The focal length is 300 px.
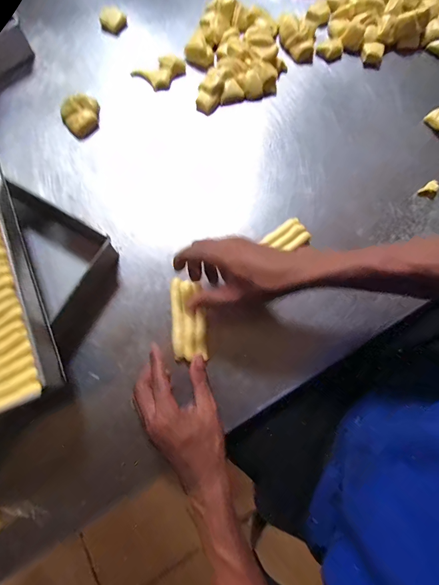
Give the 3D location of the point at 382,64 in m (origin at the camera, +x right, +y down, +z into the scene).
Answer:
(0.299, -0.421, 0.544)

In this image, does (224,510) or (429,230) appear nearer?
(224,510)

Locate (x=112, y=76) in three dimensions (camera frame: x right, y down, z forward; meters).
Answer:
(-0.201, -0.405, 0.528)

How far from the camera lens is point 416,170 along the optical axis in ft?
1.64

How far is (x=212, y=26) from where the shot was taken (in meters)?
0.53

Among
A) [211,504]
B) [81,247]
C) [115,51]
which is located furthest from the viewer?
[115,51]

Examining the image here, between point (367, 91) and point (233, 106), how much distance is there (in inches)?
9.62

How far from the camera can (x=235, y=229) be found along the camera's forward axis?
1.559 ft

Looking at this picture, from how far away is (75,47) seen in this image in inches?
21.42

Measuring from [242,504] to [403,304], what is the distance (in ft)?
1.11

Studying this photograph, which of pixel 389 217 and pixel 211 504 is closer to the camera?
pixel 211 504

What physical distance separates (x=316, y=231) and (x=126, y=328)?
1.081 ft

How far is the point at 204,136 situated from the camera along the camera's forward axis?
1.662 ft

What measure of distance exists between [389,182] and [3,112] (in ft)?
2.25

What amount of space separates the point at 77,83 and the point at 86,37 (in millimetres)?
112

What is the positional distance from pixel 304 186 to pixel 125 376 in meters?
0.40

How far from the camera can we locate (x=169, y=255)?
44.5 centimetres

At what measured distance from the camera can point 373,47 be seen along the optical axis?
1.746ft

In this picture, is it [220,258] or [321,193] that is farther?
[321,193]

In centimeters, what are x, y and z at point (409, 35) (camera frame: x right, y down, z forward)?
(35.0, -47.6, 54.5)

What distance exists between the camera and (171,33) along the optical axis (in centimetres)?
55.7

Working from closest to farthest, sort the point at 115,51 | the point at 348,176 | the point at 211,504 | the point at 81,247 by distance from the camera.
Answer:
the point at 211,504
the point at 81,247
the point at 348,176
the point at 115,51

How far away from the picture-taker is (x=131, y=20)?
1.847ft
